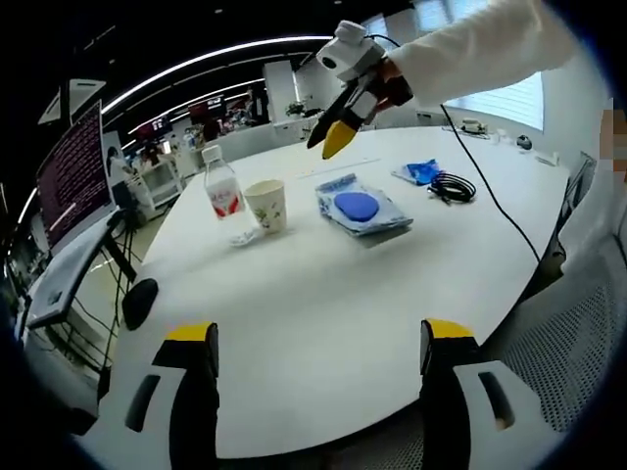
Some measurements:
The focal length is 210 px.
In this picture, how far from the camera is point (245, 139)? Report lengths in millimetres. 1098 millimetres
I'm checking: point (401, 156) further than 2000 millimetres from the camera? no
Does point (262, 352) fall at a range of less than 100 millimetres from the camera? no
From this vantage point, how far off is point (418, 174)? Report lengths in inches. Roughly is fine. 19 inches
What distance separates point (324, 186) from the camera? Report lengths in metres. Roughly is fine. 0.46 metres
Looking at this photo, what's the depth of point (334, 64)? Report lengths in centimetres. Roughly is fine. 20 centimetres
